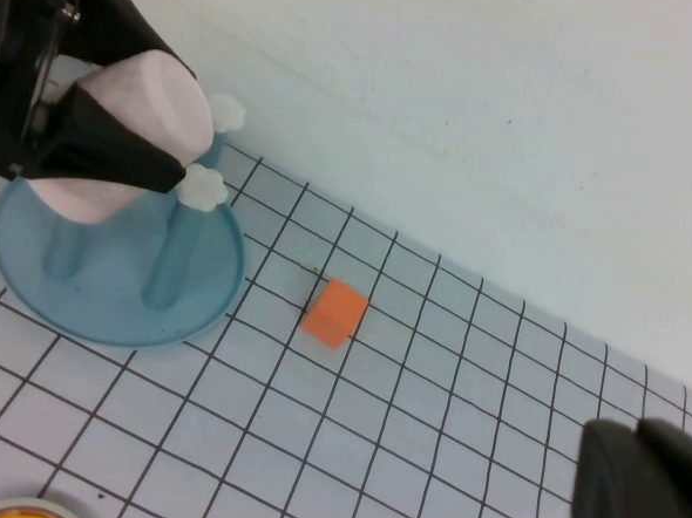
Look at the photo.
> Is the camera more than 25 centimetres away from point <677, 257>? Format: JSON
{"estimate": true}
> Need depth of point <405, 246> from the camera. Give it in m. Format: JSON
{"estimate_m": 0.674}
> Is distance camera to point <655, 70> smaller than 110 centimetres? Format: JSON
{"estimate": true}
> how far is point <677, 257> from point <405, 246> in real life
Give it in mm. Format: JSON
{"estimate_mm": 235}
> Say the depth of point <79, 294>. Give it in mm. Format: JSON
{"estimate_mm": 508}
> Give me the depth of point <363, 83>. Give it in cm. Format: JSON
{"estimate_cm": 57.5}
